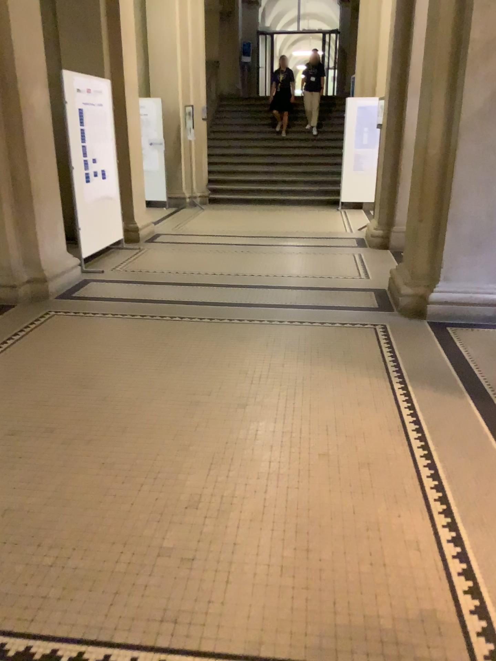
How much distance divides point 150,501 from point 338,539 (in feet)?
2.50

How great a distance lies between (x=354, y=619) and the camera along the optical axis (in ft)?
5.48

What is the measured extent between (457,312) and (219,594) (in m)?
3.13

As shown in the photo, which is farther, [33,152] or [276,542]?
[33,152]

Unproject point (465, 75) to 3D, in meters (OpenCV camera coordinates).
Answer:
(1.52, -1.74, 3.83)

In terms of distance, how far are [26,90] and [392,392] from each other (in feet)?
12.9

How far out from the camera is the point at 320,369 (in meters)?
3.44

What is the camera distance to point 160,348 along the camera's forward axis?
3752 millimetres

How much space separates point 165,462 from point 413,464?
111 centimetres

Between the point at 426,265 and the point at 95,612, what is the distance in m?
3.55

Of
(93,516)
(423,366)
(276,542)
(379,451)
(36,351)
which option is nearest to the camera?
(276,542)

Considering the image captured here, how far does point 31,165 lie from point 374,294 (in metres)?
3.21

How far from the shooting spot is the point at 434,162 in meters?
4.17

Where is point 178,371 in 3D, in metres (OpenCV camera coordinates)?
(-0.43, 0.30, 3.39)

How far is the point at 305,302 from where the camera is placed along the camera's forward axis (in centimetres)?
469

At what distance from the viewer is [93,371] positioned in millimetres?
3404

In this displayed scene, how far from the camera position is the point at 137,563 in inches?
74.6

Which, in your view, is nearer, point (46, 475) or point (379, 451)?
point (46, 475)

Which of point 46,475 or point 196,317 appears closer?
point 46,475

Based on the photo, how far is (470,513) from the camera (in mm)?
2127

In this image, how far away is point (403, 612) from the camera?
1695 mm

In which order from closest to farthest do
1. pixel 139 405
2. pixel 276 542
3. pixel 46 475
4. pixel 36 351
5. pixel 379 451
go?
pixel 276 542 → pixel 46 475 → pixel 379 451 → pixel 139 405 → pixel 36 351

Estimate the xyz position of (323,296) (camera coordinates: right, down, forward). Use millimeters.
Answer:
(666, -231, 4797)
